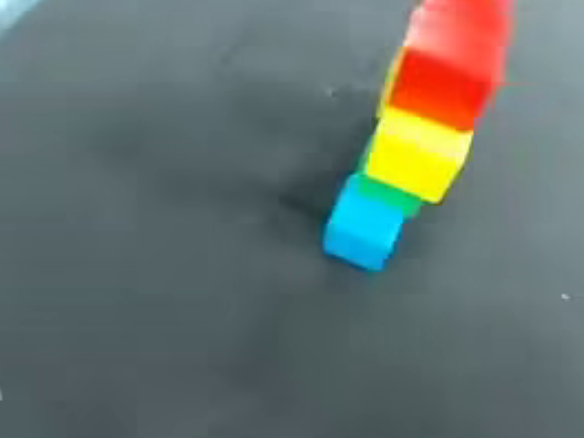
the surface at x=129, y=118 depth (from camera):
27.2 centimetres
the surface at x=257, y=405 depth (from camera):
19.8 centimetres
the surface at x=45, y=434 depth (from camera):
18.8 centimetres
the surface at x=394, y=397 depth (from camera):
20.0 centimetres
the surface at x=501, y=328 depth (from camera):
21.6 centimetres
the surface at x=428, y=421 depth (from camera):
19.4 centimetres
